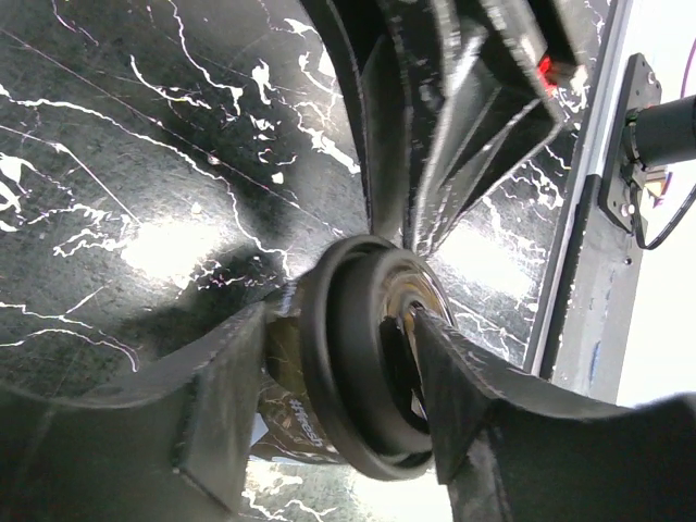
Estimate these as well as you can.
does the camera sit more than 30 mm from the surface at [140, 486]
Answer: Yep
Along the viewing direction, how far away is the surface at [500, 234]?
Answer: 343 mm, roughly.
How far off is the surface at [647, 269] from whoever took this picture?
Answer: Roughly 478 mm from the viewpoint.
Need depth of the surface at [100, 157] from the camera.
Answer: That's 189 mm.
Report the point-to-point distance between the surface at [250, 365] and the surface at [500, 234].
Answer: It comes to 275 mm.
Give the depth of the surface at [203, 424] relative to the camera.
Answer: The camera is 81 mm from the surface at [203, 424].
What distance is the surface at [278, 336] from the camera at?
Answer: Close to 148 mm.
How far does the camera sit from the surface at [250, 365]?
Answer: Maybe 120 mm.
